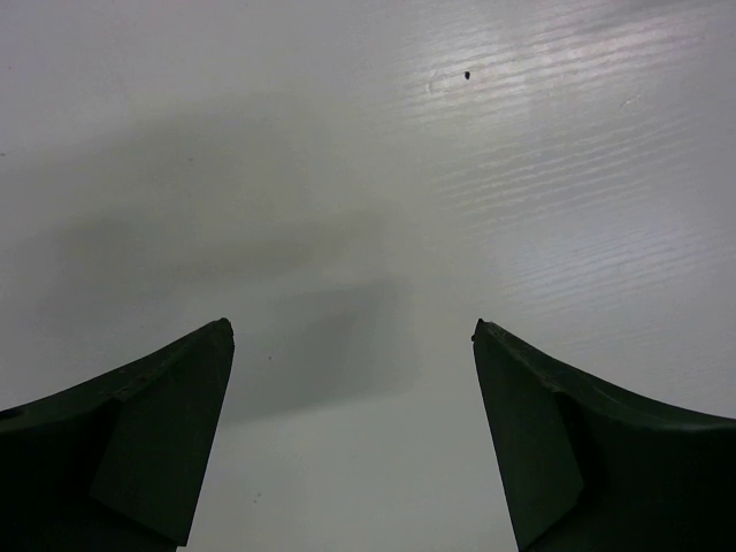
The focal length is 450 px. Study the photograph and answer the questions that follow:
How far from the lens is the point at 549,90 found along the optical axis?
18.8cm

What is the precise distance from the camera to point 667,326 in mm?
226

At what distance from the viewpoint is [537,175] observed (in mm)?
199

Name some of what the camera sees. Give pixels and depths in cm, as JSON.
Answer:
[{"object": "bare white table", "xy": [345, 138], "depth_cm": 19.0}]

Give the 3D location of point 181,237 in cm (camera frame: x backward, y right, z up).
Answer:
(-20.0, -8.5, 1.7)

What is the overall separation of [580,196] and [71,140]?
220 mm

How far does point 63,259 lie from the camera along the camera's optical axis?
0.658 ft

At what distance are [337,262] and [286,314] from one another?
0.116 ft

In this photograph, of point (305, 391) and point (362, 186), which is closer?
point (362, 186)

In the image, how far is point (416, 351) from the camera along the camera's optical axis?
0.734 feet

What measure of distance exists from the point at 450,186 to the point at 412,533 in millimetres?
200

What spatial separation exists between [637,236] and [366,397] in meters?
0.153

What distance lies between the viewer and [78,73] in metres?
0.177

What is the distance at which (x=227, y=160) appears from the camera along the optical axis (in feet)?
0.626

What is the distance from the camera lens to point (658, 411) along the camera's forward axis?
2.90 inches

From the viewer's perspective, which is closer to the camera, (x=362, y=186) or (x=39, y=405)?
(x=39, y=405)

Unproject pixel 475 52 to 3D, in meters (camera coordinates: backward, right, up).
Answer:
(-0.182, 0.042, 0.091)

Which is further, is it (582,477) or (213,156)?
(213,156)
